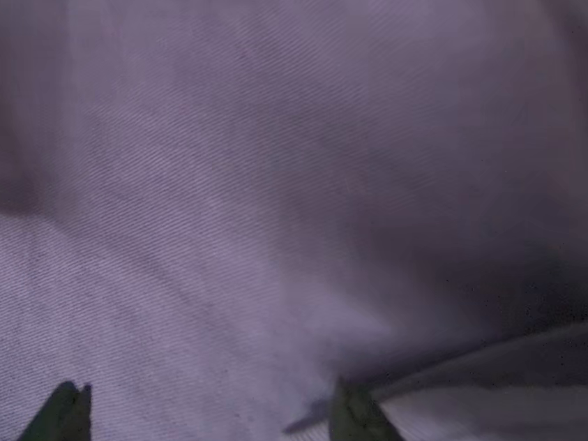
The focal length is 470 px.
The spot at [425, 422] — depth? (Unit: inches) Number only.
5.9
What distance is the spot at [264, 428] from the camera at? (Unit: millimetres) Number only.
173
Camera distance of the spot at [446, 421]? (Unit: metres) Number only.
0.148
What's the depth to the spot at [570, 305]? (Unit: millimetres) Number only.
146
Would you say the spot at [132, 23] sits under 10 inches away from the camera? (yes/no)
yes
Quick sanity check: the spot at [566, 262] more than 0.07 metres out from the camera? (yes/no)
yes
